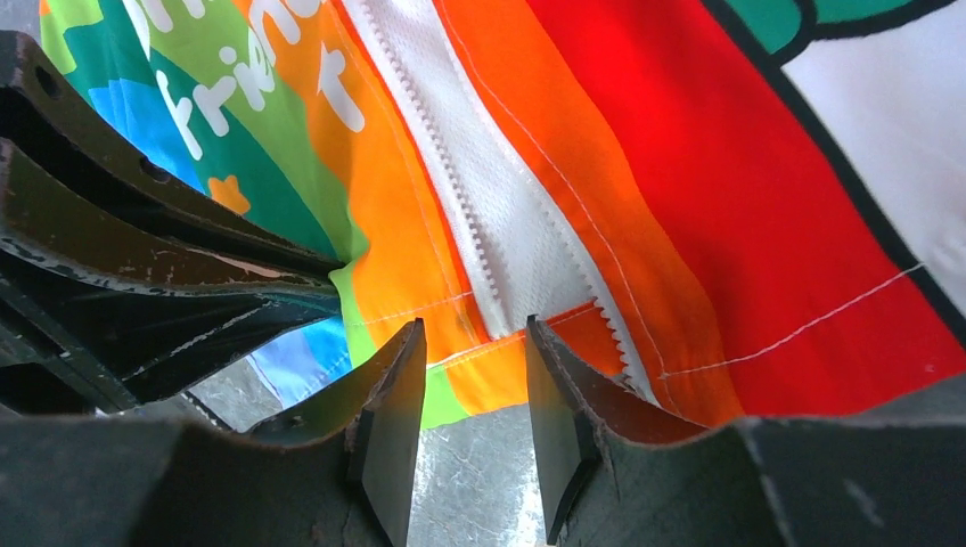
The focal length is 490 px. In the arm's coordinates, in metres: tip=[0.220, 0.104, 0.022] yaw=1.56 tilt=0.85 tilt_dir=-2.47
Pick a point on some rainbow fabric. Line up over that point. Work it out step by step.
Rainbow fabric: pixel (662, 173)
Where the gripper would land: (492, 322)
Offset right in the picture ≈ 0.047 m
Offset up in the picture ≈ 0.048 m
Picture right, in the arm's axes = (cos(yaw), sin(yaw)) = (cos(1.56), sin(1.56)) = (0.011, 1.000)
Picture up, in the arm's axes = (-sin(yaw), cos(yaw)) = (-1.000, 0.011)
Move = offset right * picture right + offset up * picture up = 0.047 * (0.011, 1.000) + 0.048 * (-1.000, 0.011) = (-0.047, 0.048) m
New position = tip + move = (0.220, 0.104) + (-0.047, 0.048) = (0.173, 0.152) m
Length of the move = sqrt((-0.047)^2 + 0.048^2) = 0.067 m
Lined up before the move (within 0.02 m)? 0.067 >= 0.02, so no
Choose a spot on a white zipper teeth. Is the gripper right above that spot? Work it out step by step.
White zipper teeth: pixel (484, 282)
Where the gripper would land: (492, 322)
Offset right in the picture ≈ -0.003 m
Offset up in the picture ≈ 0.013 m
Picture right, in the arm's axes = (cos(yaw), sin(yaw)) = (cos(1.56), sin(1.56)) = (0.011, 1.000)
Picture up, in the arm's axes = (-sin(yaw), cos(yaw)) = (-1.000, 0.011)
Move = offset right * picture right + offset up * picture up = -0.003 * (0.011, 1.000) + 0.013 * (-1.000, 0.011) = (-0.013, -0.003) m
New position = tip + move = (0.220, 0.104) + (-0.013, -0.003) = (0.207, 0.101) m
Length of the move = sqrt((-0.013)^2 + (-0.003)^2) = 0.013 m
Lined up (within 0.02 m)? 0.013 < 0.02, so yes
